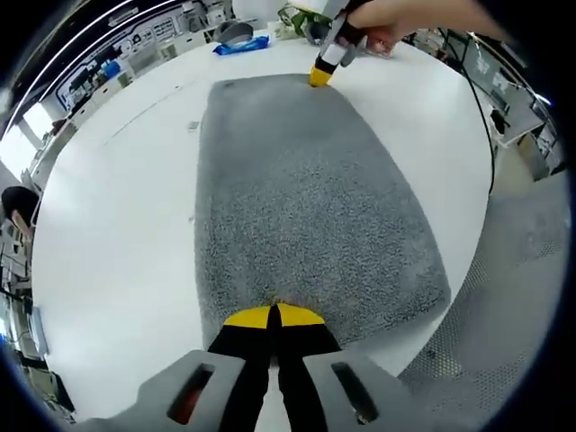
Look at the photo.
Estimate the distance between the camera and the gray towel at (305, 198). Report lengths in millimetres.
Answer:
~146 mm
Which is farther out, the spot at pixel (346, 87) or the spot at pixel (376, 154)?
Answer:
The spot at pixel (346, 87)
how much behind the spot at pixel (439, 267) is the spot at pixel (218, 78)
Report lengths in millimetres.
Answer:
~191 mm
Looking at this photo, is the spot at pixel (323, 276) or the spot at pixel (386, 204) farther from where the picture was taken?
Answer:
The spot at pixel (386, 204)
